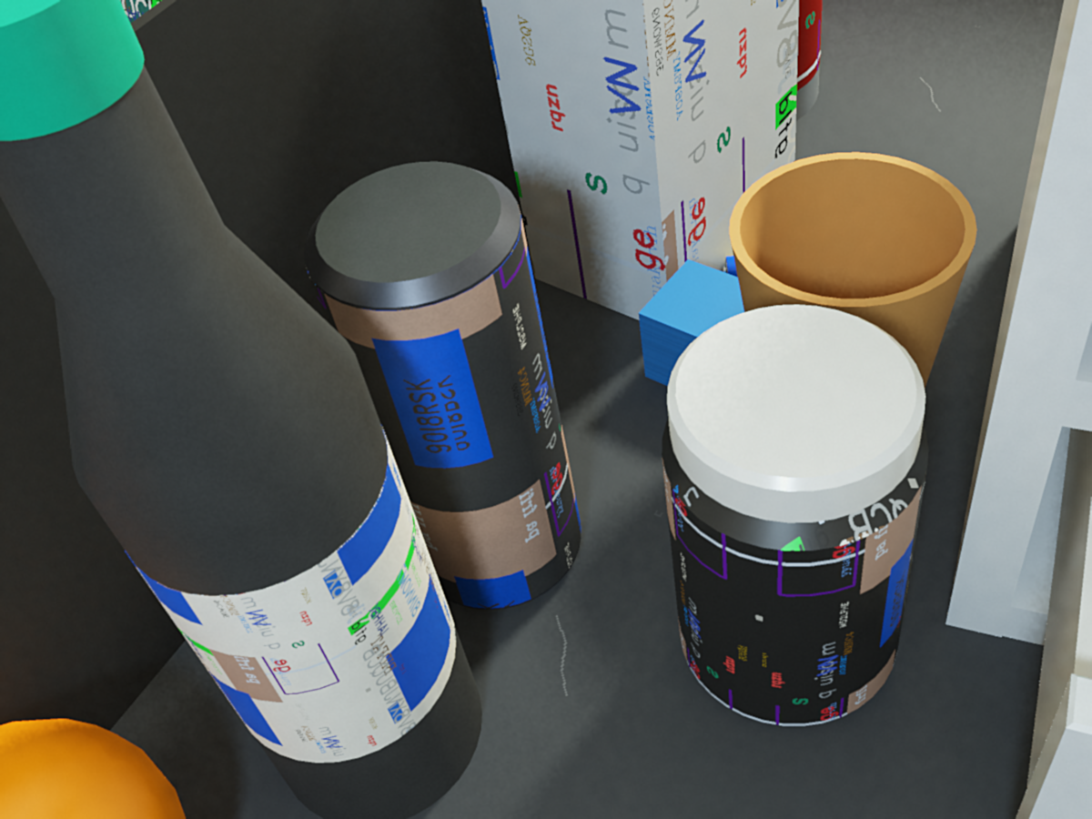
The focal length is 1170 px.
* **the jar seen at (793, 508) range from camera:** 0.25 m
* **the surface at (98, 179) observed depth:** 0.18 m
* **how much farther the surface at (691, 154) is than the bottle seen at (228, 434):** 0.18 m
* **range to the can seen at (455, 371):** 0.28 m
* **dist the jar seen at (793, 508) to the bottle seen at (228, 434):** 0.12 m
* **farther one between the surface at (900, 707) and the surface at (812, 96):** the surface at (812, 96)
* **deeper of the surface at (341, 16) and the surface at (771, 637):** the surface at (341, 16)
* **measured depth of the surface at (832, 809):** 0.30 m
